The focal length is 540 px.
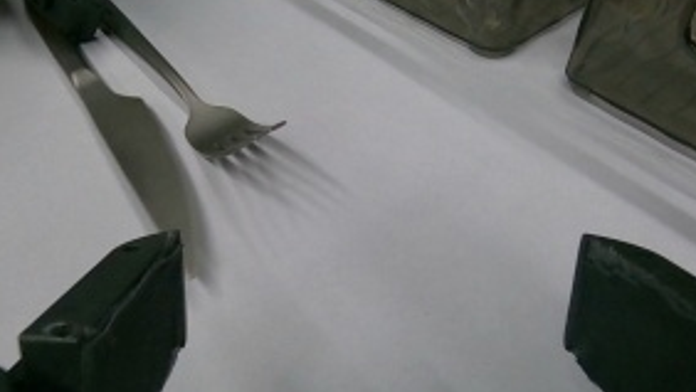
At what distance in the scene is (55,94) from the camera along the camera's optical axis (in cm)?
22.6

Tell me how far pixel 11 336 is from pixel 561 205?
0.167 m

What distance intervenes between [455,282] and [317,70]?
11.3 centimetres

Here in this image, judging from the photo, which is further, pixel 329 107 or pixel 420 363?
pixel 329 107

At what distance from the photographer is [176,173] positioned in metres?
0.185

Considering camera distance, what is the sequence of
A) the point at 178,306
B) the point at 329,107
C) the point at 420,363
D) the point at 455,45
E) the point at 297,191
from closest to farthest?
the point at 178,306 < the point at 420,363 < the point at 297,191 < the point at 329,107 < the point at 455,45

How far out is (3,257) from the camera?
0.167 meters

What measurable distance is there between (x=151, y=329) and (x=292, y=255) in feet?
0.277

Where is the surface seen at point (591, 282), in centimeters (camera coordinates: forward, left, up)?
(9.3, -4.2, -1.5)

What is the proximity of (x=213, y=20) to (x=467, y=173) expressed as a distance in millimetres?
150

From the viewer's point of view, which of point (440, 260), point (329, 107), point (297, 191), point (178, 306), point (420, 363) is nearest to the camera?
point (178, 306)

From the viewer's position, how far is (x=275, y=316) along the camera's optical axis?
0.147m

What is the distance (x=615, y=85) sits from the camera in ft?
0.617

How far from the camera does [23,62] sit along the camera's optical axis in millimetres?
245

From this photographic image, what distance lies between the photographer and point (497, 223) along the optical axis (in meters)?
0.165

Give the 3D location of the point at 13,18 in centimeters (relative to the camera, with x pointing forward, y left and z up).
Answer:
(27.5, 17.5, 9.3)

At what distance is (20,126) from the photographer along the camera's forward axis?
21.3 centimetres

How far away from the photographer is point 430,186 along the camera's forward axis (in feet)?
0.579

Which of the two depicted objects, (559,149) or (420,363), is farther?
(559,149)

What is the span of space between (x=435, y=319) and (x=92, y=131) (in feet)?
0.494

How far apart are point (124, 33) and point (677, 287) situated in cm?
24.8

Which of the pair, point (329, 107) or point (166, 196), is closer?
point (166, 196)

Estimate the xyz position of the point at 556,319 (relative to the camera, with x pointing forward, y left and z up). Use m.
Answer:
(0.142, -0.055, -0.033)
